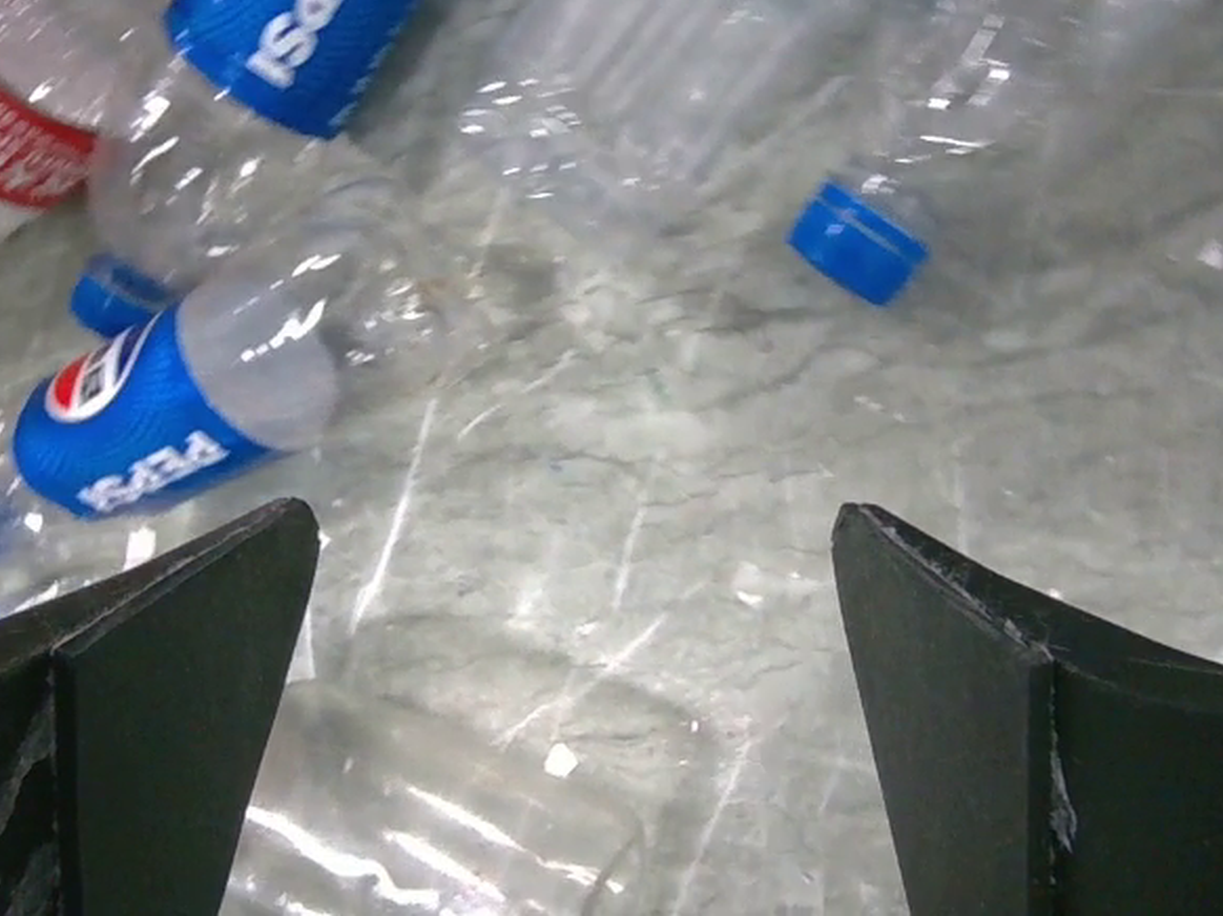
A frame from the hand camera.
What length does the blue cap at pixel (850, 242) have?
I'd say 2.9 cm.
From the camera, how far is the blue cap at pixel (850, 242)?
Somewhere near 20.9 cm.
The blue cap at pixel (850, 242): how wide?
1.8 cm, roughly.
